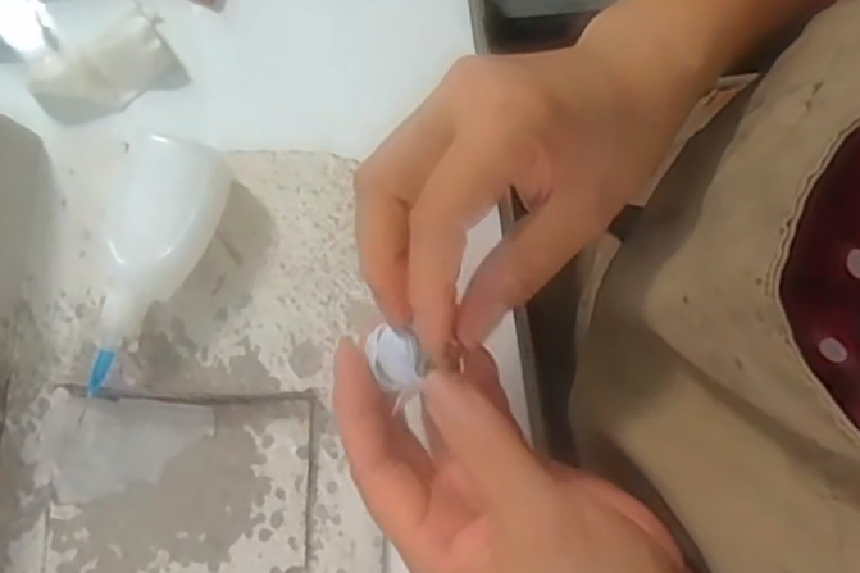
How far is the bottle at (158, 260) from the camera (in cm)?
32.4
